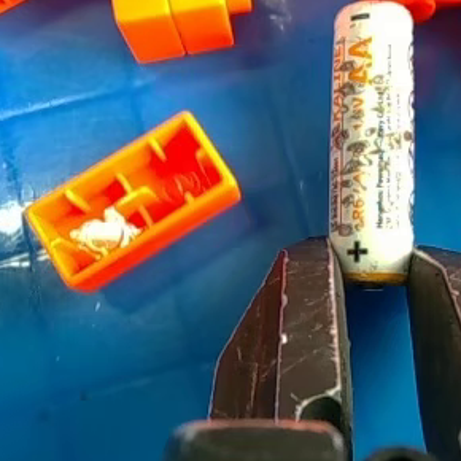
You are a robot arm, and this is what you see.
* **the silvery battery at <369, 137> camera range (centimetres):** 11
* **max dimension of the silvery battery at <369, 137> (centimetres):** 5
